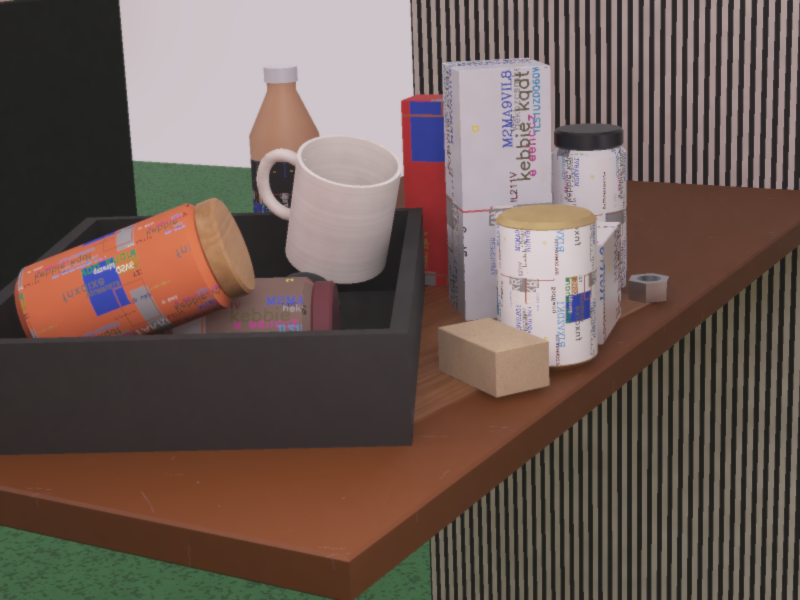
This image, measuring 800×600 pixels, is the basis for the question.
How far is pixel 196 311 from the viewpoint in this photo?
984mm

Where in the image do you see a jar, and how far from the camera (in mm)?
(139, 277), 967 mm

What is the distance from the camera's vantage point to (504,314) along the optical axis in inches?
43.16

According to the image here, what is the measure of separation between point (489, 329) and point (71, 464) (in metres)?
0.31

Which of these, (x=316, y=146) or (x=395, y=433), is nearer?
(x=395, y=433)

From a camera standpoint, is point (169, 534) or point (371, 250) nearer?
point (169, 534)

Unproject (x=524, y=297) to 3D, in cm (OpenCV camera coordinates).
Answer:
(9.0, -0.2, 107.8)

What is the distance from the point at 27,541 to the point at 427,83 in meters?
1.35

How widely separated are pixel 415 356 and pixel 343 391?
0.12m

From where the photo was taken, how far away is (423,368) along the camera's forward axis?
3.634 feet

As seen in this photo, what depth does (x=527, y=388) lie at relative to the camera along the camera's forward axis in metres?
1.05

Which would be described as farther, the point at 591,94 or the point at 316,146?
the point at 591,94

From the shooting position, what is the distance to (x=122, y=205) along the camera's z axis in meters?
4.59

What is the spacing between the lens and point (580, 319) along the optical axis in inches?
42.66

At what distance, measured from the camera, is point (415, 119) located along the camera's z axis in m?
1.31

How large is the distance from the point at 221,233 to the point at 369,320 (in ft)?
0.96

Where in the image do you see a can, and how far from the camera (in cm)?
(550, 278), 106.9 cm

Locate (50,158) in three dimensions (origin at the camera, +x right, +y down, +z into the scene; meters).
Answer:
(-1.000, -0.405, 4.290)

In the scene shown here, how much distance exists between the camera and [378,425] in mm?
956
